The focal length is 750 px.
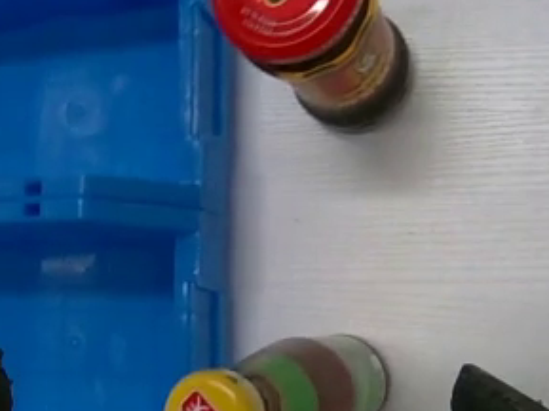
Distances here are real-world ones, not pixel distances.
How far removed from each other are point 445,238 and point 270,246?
0.10m

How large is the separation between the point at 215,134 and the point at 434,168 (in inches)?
4.86

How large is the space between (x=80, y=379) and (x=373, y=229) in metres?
0.21

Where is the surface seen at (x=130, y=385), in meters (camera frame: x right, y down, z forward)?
(-0.091, 0.113, 0.459)

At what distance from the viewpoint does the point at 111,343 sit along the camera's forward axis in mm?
468

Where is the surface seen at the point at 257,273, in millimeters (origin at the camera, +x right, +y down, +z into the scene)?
(-10, 41, 444)

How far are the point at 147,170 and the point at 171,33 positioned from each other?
0.286 ft

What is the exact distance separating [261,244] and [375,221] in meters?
0.07

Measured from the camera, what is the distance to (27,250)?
49.5cm

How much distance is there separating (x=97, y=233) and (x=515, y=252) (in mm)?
227

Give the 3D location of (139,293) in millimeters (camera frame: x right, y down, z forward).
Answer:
(-85, 56, 465)

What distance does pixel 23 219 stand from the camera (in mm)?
371

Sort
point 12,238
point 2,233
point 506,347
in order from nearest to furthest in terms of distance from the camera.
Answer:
point 506,347 < point 2,233 < point 12,238

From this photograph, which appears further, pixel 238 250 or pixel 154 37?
pixel 154 37

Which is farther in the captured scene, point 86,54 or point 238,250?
point 86,54

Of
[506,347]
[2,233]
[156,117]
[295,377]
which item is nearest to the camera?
[295,377]

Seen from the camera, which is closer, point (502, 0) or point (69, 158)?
point (502, 0)

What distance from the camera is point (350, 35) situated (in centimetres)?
31.6

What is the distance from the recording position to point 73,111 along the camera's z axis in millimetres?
501

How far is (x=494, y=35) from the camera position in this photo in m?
0.42

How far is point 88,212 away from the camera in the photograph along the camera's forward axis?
361 mm

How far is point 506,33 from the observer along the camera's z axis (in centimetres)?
41.6

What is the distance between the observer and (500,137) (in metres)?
0.41
